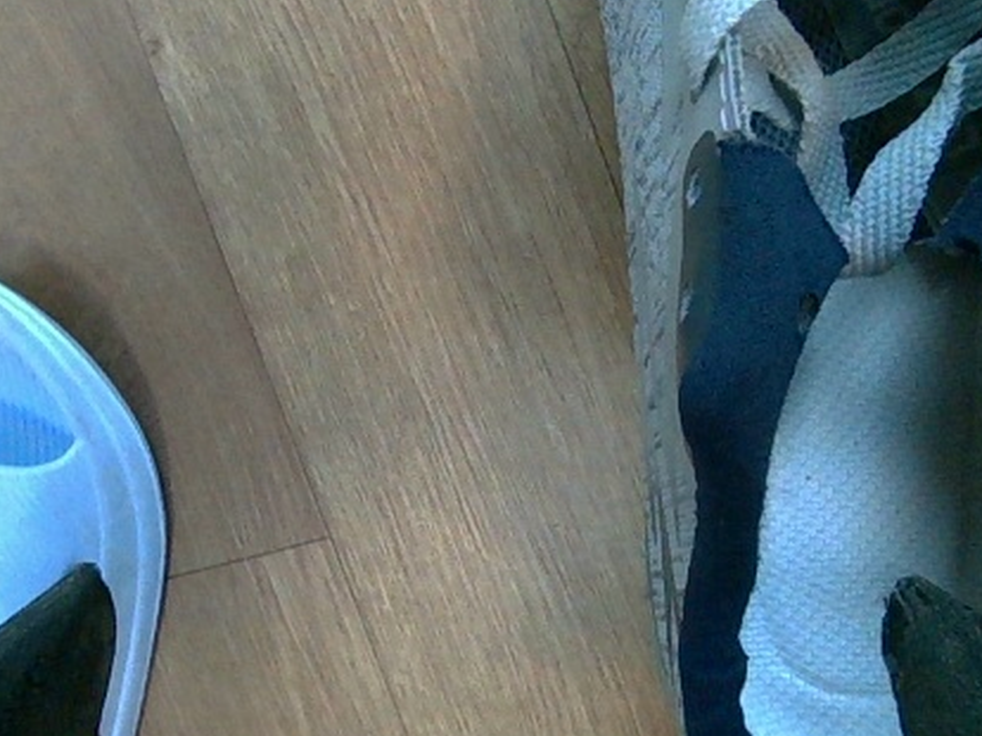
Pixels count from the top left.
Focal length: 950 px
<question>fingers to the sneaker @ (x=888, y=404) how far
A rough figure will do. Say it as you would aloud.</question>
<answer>One hundred two millimetres</answer>
